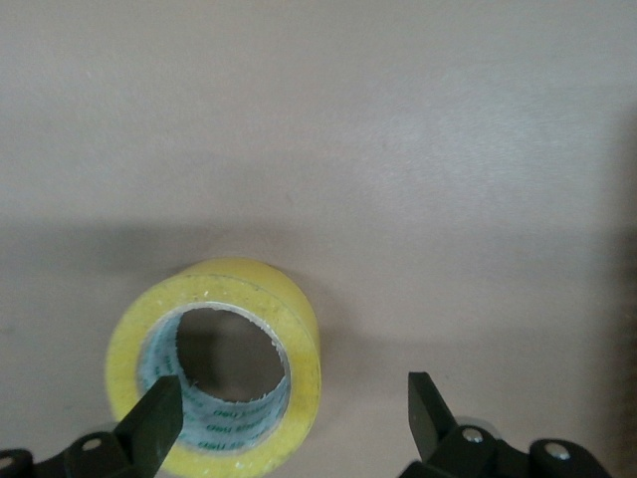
[INFO] point (x=335, y=205) depth value: 22.6 centimeters
[INFO] point (x=137, y=382) depth value: 18.5 centimeters
[INFO] point (x=574, y=394) depth value: 23.7 centimeters
[INFO] point (x=176, y=146) depth value: 22.2 centimeters
